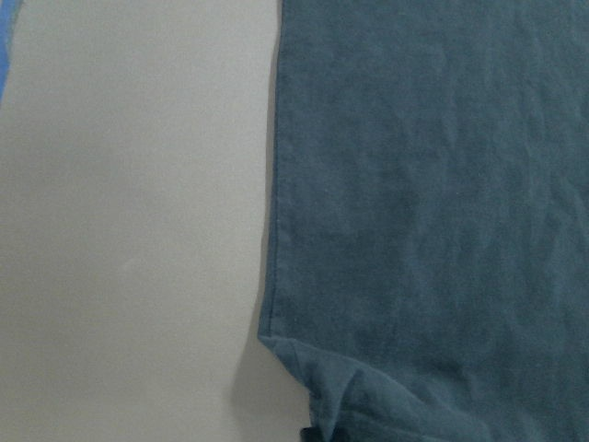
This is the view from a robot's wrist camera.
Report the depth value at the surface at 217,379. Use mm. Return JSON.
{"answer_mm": 173}

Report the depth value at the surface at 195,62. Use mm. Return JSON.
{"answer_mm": 202}

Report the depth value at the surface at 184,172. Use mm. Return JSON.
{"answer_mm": 189}

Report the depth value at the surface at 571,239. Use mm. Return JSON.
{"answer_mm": 223}

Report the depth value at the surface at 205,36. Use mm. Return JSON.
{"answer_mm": 206}

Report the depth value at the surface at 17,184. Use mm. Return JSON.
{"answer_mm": 173}

